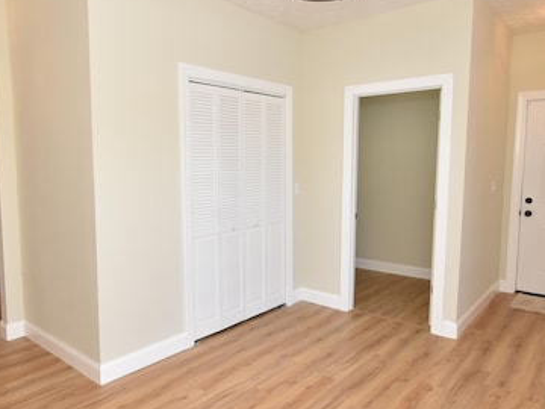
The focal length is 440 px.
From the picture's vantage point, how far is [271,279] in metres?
4.16

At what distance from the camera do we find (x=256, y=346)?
342 centimetres

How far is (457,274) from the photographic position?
3.61m

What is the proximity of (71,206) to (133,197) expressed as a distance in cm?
42

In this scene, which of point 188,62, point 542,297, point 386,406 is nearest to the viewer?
point 386,406

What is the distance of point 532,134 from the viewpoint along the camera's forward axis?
4.60 metres

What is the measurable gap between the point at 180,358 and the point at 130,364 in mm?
386

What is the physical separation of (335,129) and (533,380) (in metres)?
2.47

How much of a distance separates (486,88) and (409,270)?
101 inches

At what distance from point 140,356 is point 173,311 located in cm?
39

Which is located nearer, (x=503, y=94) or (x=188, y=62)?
(x=188, y=62)

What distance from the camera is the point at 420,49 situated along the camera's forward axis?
11.8 ft

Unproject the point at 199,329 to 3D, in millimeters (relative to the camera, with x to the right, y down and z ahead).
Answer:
(-589, 992, 3431)

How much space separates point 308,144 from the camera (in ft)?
14.2

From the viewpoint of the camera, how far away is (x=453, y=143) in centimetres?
352

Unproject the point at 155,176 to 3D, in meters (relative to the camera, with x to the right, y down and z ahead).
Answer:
(-0.82, -0.19, 2.98)

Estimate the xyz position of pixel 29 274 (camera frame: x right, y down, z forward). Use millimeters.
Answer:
(-1929, 558, 3342)

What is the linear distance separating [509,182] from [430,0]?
2235 mm

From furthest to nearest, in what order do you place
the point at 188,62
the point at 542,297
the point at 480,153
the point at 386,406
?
the point at 542,297, the point at 480,153, the point at 188,62, the point at 386,406

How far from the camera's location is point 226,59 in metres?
3.47

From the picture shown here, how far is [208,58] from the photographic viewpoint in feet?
10.8

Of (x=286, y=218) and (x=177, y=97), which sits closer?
(x=177, y=97)

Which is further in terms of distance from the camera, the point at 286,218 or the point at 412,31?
the point at 286,218
